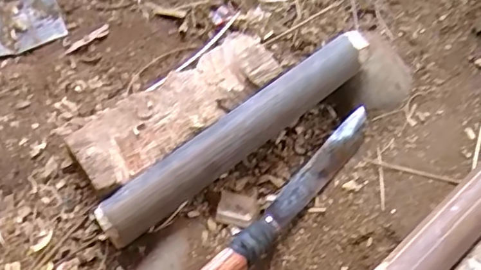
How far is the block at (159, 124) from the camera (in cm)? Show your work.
Edge pixels: (82, 169), (264, 47)
True span ≈ 29.6 cm
Apparent span = √((264 − 82)² + (169 − 47)²) = 219 px
Focal length ≈ 500 px
Distance = focal length × true span ÷ apparent span = 500 × 29.6 ÷ 219 = 67.6 cm
